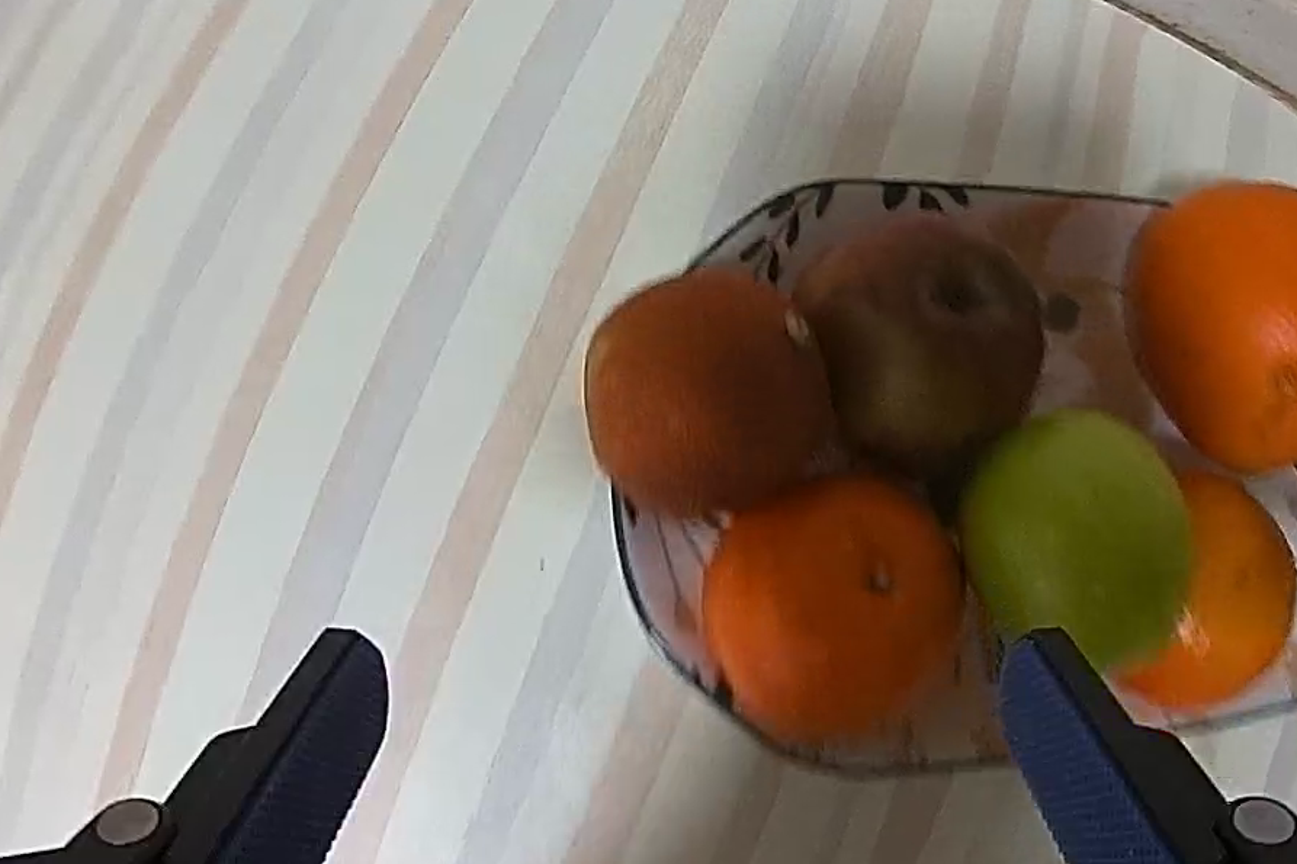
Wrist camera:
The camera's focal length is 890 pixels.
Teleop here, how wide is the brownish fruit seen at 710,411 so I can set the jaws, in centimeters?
~5 centimeters
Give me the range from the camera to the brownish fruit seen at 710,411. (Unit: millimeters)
~176 millimeters
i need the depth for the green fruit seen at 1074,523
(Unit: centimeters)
~17 centimeters
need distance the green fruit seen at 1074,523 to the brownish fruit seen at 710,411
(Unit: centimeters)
~8 centimeters
